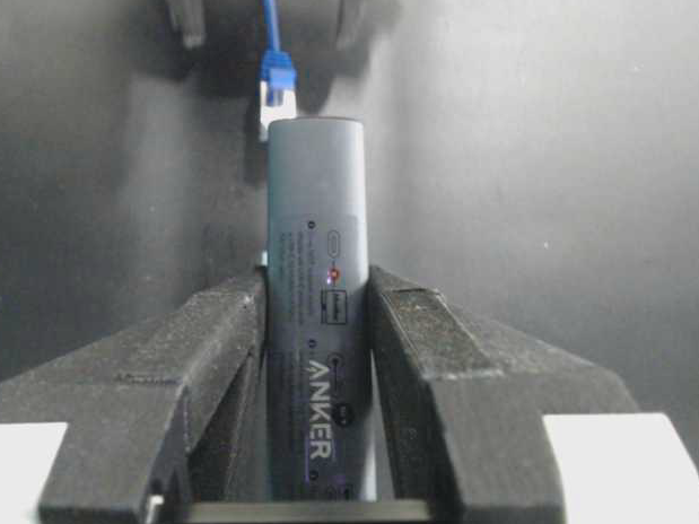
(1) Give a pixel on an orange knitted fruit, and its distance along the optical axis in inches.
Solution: No orange knitted fruit in view, so I can't say.
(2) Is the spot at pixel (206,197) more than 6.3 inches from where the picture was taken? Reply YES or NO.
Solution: YES
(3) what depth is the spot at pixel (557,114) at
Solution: ~12.9 inches
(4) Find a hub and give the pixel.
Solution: (314,315)
